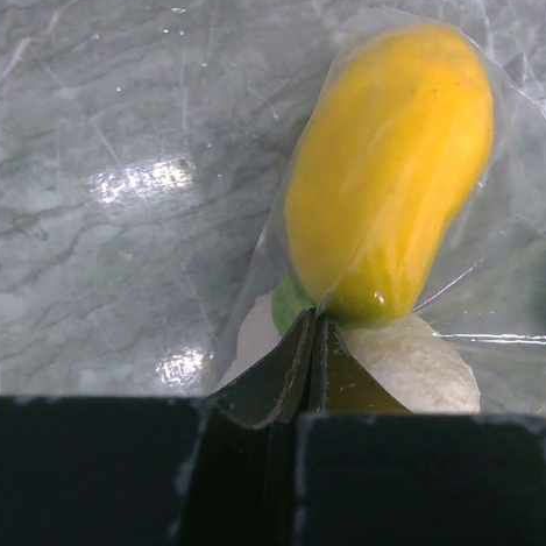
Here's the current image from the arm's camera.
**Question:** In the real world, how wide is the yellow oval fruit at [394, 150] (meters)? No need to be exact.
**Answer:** A gripper closing on the yellow oval fruit at [394, 150] needs an opening of about 0.06 m.

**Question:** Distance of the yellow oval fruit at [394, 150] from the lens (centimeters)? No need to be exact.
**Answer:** The depth of the yellow oval fruit at [394, 150] is 14 cm.

